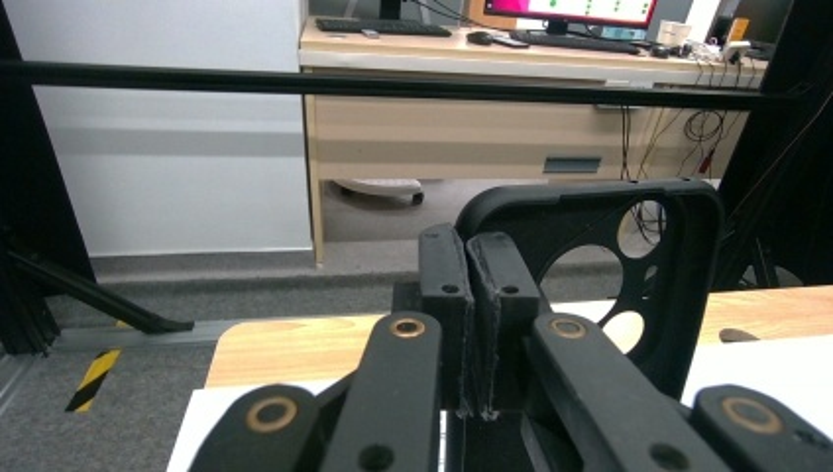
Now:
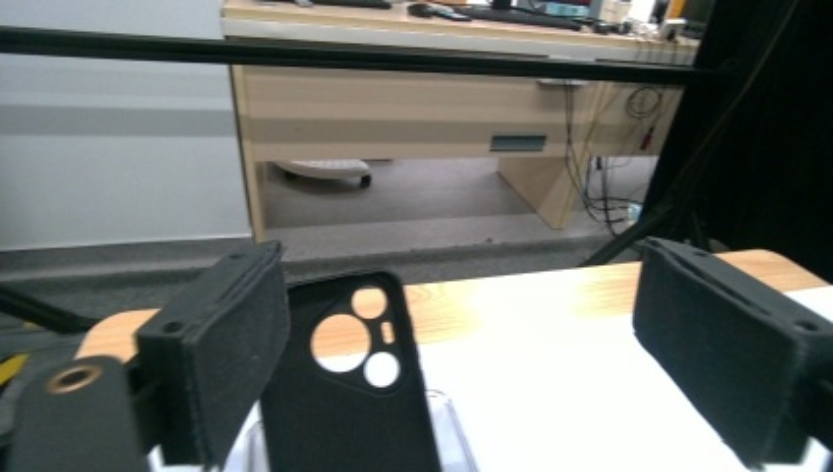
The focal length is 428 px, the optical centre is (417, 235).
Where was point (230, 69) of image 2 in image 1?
[303, 96]
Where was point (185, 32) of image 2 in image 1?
[266, 63]
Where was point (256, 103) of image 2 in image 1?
[324, 126]
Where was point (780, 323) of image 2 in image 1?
on the gripper
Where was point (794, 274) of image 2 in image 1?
out of view
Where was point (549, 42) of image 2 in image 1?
[608, 67]
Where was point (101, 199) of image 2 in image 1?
[183, 212]
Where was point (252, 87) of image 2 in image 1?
[322, 111]
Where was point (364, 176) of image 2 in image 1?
[416, 193]
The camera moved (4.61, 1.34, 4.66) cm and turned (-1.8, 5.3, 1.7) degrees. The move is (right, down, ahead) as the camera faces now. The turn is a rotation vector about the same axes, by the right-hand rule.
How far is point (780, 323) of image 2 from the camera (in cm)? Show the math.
Same point in image 1: it moves with the camera, so can't triangulate
Estimated depth ~ 6.2 cm
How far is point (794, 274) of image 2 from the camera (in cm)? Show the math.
Same point in image 1: out of view, so can't triangulate
Estimated depth ~ 53.1 cm
